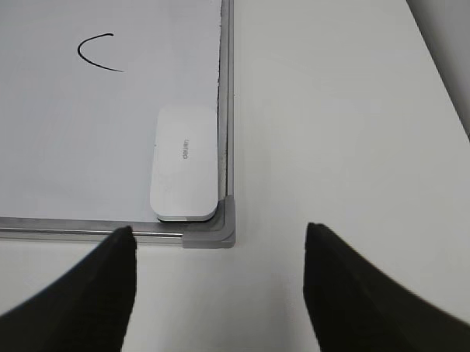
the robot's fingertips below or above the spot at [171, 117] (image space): below
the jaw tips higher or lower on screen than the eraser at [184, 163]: lower
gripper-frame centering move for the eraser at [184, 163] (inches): left by 1.2 and down by 3.1
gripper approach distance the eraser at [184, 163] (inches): 10.1
